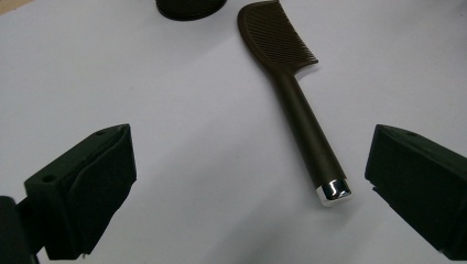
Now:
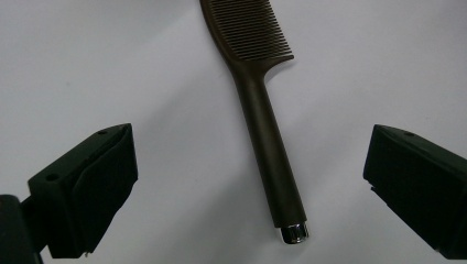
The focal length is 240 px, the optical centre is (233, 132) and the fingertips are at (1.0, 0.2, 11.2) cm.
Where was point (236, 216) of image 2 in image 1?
[275, 187]
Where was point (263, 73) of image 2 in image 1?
[294, 71]
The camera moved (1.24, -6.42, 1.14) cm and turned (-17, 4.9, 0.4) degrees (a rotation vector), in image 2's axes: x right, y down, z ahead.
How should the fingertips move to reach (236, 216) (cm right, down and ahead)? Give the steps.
In image 1: (275, 187)
Lens distortion: small
Corrected for the turn = (275, 187) rotated by (17, -4.9, -0.4) degrees = (253, 114)
Shift in y = 114 − 216 = -102 px
Pixels from centre = 114 − 132 = -18 px
Depth = (focal length × move down − pixels from centre × move ahead) / shift = (240 × (-6.42) − (-18) × 1.14) / (-102) = (-1540.8 − (-20.52)) / (-102) = -1520.28 / (-102) = 14.9 cm
Right of the camera = (x − centre x) × depth / focal length = (236 − 233) × 14.9 / 240 = 0.2 cm
Down from the camera = (y − centre y) × depth / focal length = (216 − 132) × 14.9 / 240 = 5.2 cm
Offset = (right, down, depth) − fingertips = (0.2, 5.2, 14.9) − (1.0, 0.2, 11.2) = (-0.8, 5.0, 3.7) cm
If I closed now, would that point be between the fingertips? no
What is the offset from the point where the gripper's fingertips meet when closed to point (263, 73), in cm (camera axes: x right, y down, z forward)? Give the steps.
In image 1: (294, 71)
Lens distortion: small
Corrected for the turn = (294, 71) rotated by (17, -4.9, -0.4) degrees = (278, -12)
Shift in y = -12 − 73 = -85 px
Pixels from centre = -12 − 132 = -144 px
Depth = (focal length × move down − pixels from centre × move ahead) / shift = (240 × (-6.42) − (-144) × 1.14) / (-85) = (-1540.8 − (-164.16)) / (-85) = -1376.64 / (-85) = 16.2 cm
Right of the camera = (x − centre x) × depth / focal length = (263 − 233) × 16.2 / 240 = 2.0 cm
Down from the camera = (y − centre y) × depth / focal length = (73 − 132) × 16.2 / 240 = -4.0 cm
Offset = (right, down, depth) − fingertips = (2.0, -4.0, 16.2) − (1.0, 0.2, 11.2) = (1.0, -4.2, 5.0) cm
If I closed now, would that point be between the fingertips? no
